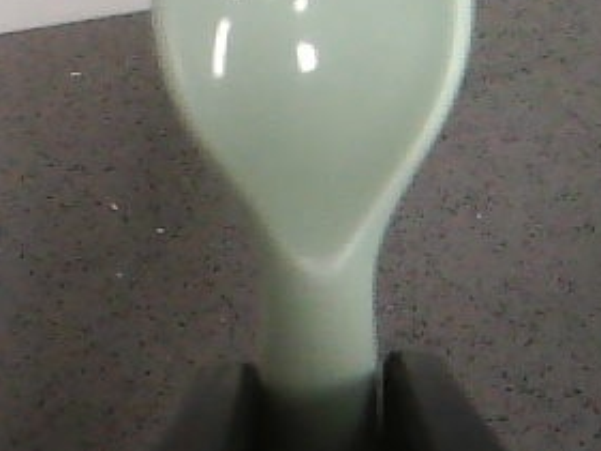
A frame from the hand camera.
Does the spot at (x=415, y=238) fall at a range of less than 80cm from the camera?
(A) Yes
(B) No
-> A
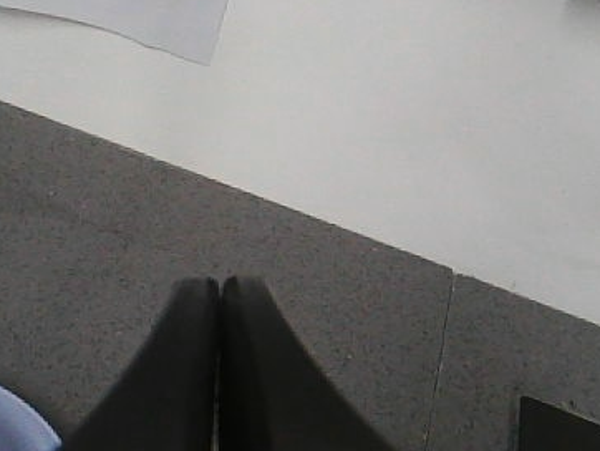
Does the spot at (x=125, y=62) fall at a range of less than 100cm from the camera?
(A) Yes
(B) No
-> A
